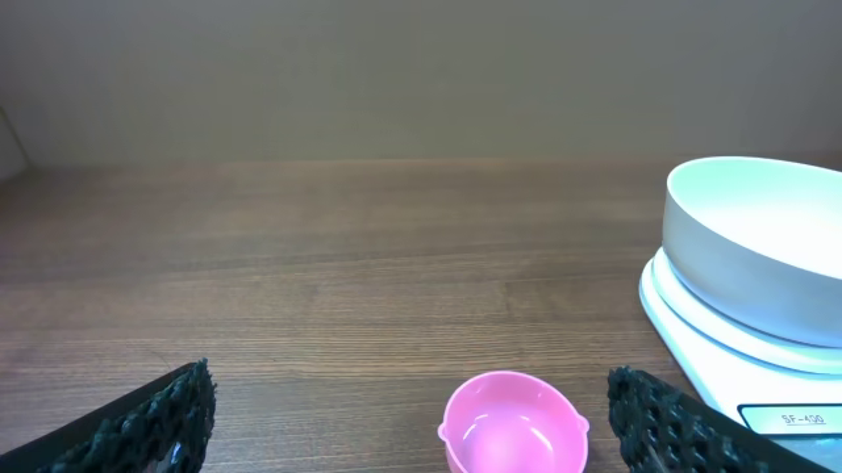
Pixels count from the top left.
Measured against the claw, the white bowl near [753, 214] lies right.
Measured against the claw, the white scale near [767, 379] lies right.
Depth aside, aligning with the pink scoop needs a move of 5.5 cm right and 14.3 cm down.
